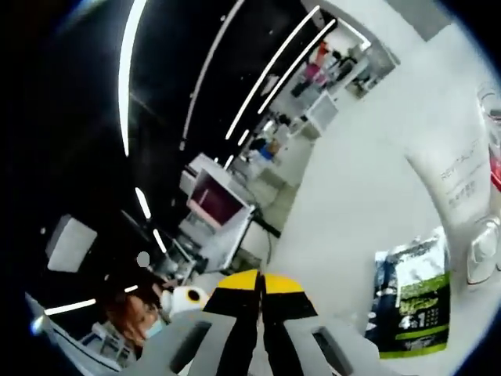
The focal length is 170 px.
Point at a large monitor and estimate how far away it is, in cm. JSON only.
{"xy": [211, 201], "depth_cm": 69.4}
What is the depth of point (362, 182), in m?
0.352
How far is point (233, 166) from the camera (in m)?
4.640
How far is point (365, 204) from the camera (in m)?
0.301
